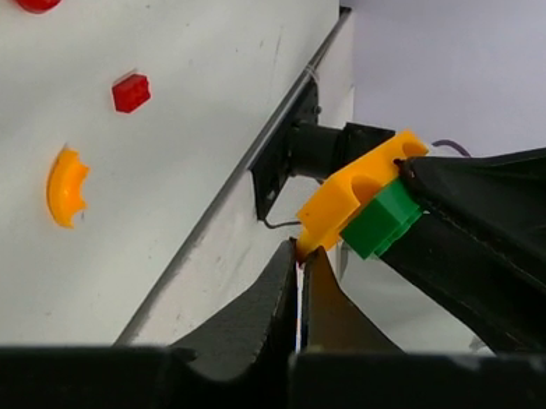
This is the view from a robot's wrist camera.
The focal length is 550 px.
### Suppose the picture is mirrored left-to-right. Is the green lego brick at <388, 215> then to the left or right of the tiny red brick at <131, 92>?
Left

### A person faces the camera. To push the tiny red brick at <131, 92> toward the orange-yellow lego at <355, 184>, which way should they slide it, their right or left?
Left

